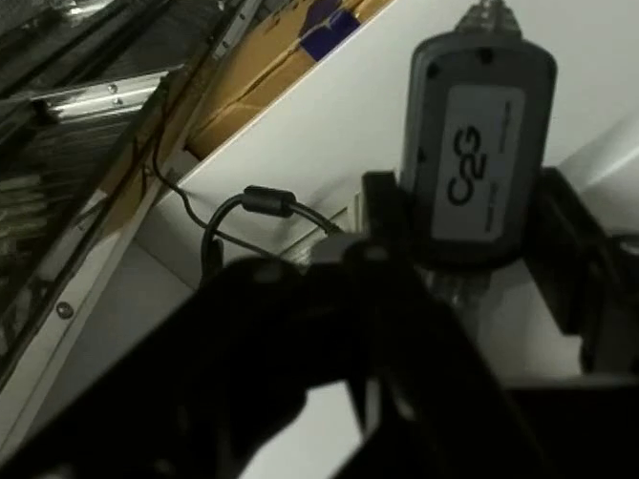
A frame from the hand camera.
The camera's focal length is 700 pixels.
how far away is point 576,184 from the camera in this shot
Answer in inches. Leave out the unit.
6.4
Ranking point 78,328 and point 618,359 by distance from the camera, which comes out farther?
point 78,328
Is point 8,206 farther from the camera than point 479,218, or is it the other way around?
point 8,206
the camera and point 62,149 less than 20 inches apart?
No.
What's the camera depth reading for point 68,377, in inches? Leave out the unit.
15.5
